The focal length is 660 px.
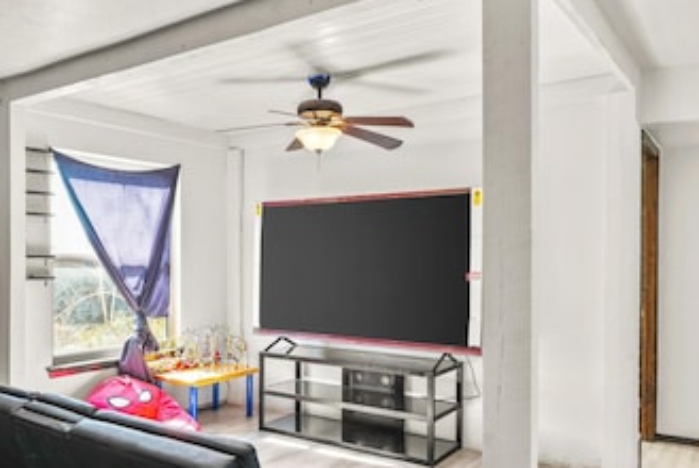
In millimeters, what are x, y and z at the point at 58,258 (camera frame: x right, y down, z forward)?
(-2156, 181, 4708)

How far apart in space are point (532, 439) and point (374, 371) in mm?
2578

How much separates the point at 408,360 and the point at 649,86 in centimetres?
235

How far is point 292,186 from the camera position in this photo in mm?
5768

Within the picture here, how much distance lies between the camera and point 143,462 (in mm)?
1956

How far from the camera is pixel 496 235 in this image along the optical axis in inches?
90.9

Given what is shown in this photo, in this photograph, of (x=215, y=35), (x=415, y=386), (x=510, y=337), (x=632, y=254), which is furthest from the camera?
(x=415, y=386)

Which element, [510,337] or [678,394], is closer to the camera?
[510,337]

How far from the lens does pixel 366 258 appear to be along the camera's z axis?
5214 mm

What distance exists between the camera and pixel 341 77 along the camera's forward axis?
4.14 metres

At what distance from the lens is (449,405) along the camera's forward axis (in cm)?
488

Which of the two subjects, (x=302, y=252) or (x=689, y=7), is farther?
(x=302, y=252)

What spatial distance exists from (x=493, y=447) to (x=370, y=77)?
2584 millimetres

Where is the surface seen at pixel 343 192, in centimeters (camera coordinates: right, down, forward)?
(-7, -33, 552)

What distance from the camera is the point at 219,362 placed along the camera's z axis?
5663 millimetres

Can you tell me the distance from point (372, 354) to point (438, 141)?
5.54 ft

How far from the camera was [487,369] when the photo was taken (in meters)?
2.32

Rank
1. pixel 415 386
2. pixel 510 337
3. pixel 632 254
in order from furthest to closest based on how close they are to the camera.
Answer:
pixel 415 386 → pixel 632 254 → pixel 510 337

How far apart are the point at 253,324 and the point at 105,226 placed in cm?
165

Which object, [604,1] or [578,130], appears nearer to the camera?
[604,1]

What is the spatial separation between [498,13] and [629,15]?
4.36ft

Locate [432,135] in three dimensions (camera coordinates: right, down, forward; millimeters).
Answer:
(592, -721, 5097)

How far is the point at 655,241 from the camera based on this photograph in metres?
5.20
